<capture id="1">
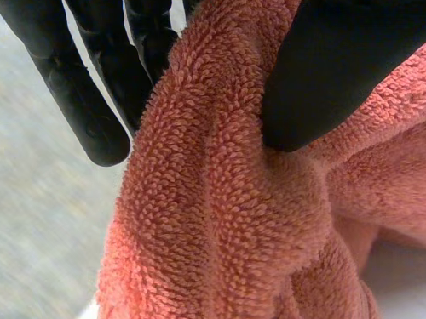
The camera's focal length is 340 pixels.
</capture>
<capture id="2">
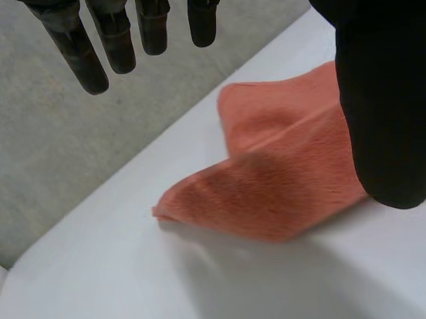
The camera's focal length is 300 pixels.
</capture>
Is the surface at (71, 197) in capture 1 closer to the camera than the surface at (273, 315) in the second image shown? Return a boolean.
false

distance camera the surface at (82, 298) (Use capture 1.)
64.0 centimeters

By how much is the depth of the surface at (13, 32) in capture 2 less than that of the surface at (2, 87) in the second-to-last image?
8.4 centimeters

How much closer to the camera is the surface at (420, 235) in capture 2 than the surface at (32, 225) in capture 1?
43.5 centimeters

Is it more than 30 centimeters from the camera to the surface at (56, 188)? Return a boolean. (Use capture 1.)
true

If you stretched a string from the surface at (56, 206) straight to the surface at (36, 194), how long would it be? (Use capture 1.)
4.3 centimeters

